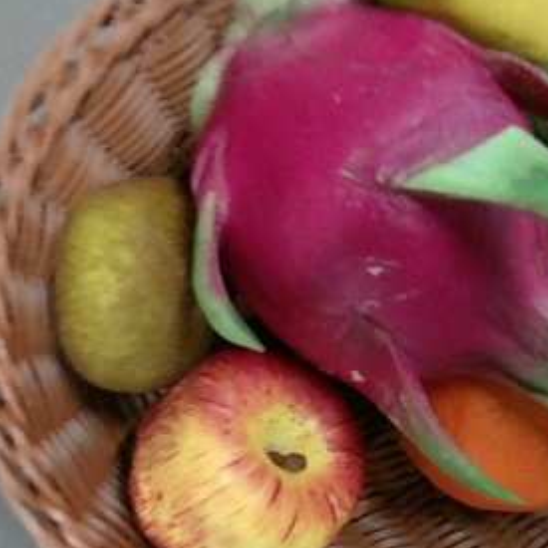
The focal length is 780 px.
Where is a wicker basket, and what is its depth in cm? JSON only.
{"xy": [98, 112], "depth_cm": 24.1}
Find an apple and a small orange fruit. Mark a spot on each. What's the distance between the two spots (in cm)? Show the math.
Apple: pixel (248, 459), depth: about 22.3 cm
Small orange fruit: pixel (509, 435), depth: about 24.1 cm
Difference in the image plane: about 8.3 cm
Depth difference = 24.1 - 22.3 = 1.8 cm
Total distance = sqrt(difference in the image plane^2 + depth difference^2) = sqrt(8.3^2 + 1.8^2) = 8.5 cm
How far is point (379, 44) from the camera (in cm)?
20.8
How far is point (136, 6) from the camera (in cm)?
23.0
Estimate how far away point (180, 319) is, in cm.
23.8
